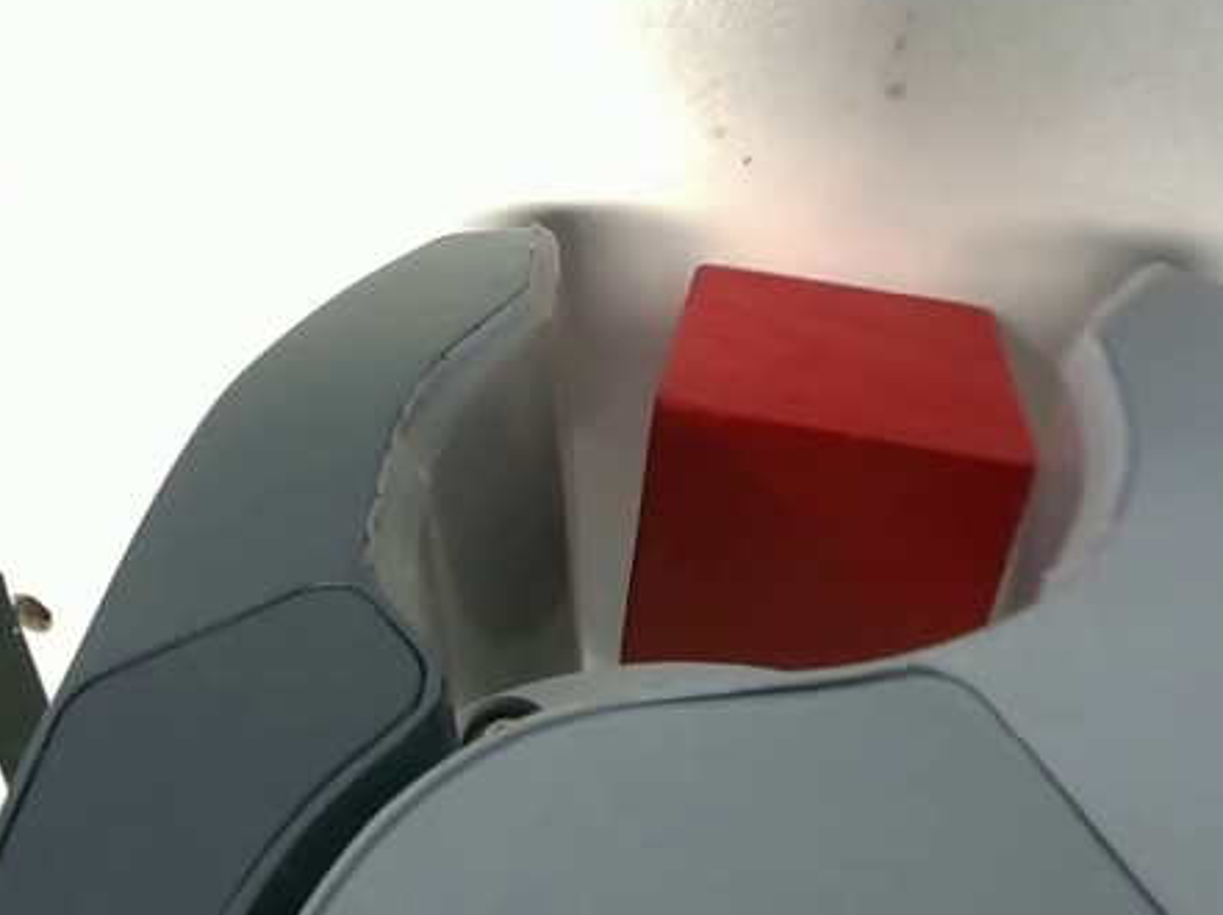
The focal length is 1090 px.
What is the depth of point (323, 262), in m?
0.162
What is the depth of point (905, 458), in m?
0.112
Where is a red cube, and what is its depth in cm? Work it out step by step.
Position in the image: (838, 475)
Opposite edges: (650, 460), (1021, 510)
Apparent size = sqrt((1021 - 650)^2 + (510 - 460)^2) = 374 px
Real size ≈ 3.9 cm
Distance = focal length * real size / apparent size = 1090 * 3.9 / 374 = 11.4 cm
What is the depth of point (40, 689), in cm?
22.1
